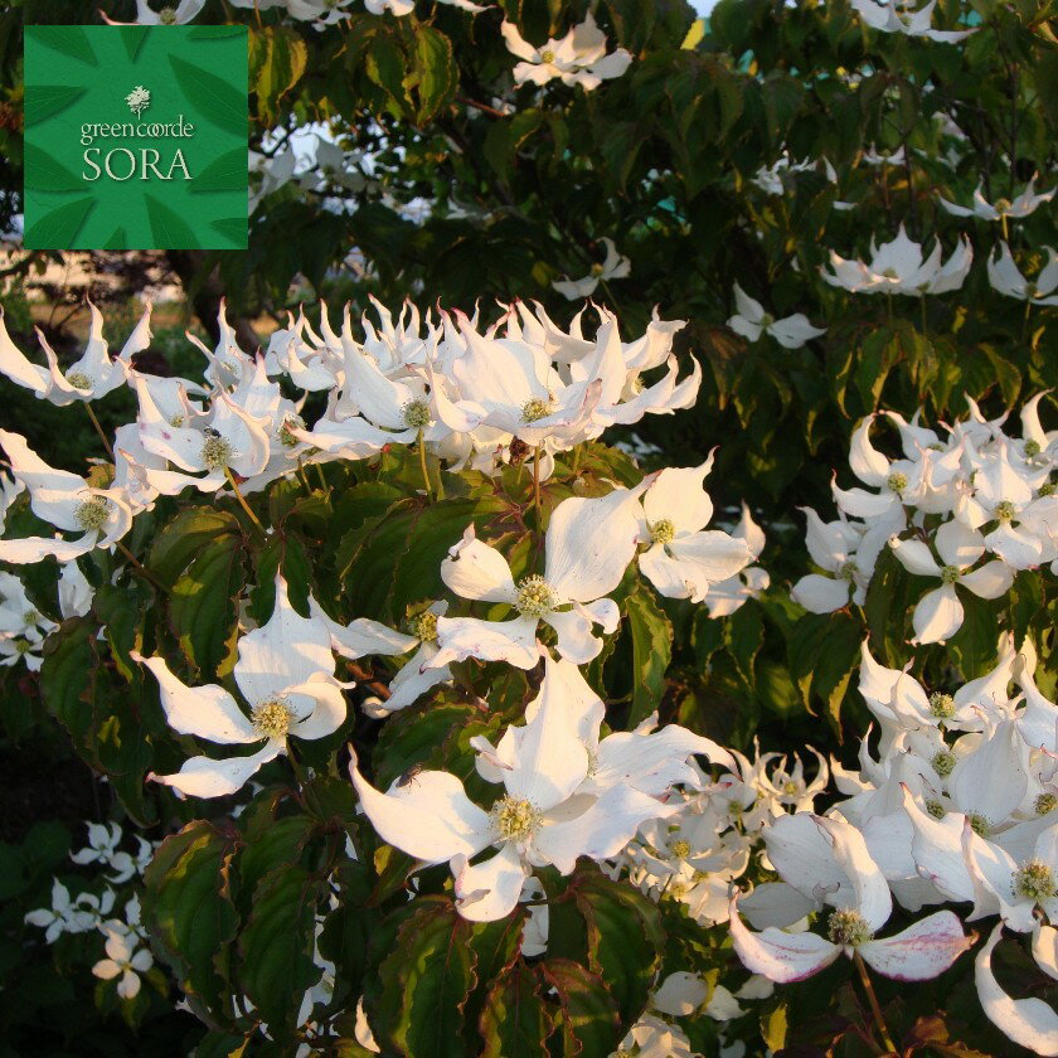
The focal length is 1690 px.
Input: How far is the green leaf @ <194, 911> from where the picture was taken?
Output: approx. 546 millimeters
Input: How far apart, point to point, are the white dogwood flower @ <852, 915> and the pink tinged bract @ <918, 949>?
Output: approx. 23 millimeters
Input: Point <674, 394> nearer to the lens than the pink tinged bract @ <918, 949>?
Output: no
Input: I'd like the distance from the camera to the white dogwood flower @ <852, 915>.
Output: approx. 502 millimeters
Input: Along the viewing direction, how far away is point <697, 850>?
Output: approx. 759 millimeters
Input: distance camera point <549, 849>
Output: approx. 495 millimeters
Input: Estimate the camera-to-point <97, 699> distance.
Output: approx. 604 millimeters
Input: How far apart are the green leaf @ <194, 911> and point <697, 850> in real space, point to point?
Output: approx. 282 millimeters
